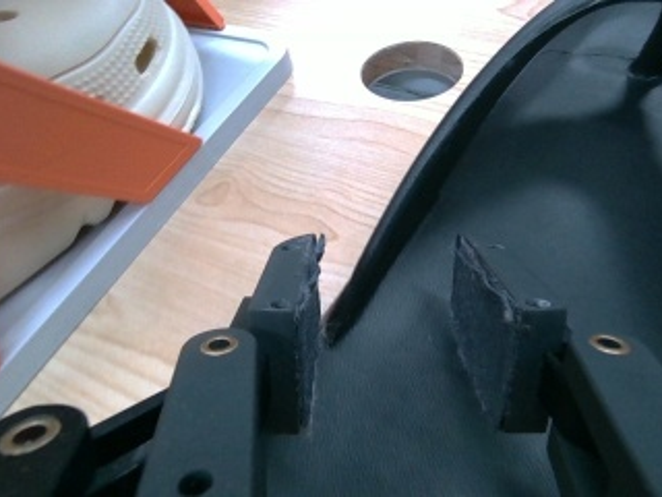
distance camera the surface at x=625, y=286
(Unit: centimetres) Depth: 13.0 centimetres.
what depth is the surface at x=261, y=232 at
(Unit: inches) 6.9 inches, roughly.
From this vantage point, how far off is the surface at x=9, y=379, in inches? 5.8 inches, roughly.
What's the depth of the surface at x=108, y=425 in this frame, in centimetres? 6.6 centimetres.
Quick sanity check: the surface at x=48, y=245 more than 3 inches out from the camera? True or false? True.
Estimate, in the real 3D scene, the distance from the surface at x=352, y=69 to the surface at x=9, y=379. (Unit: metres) Approximately 0.192 metres.
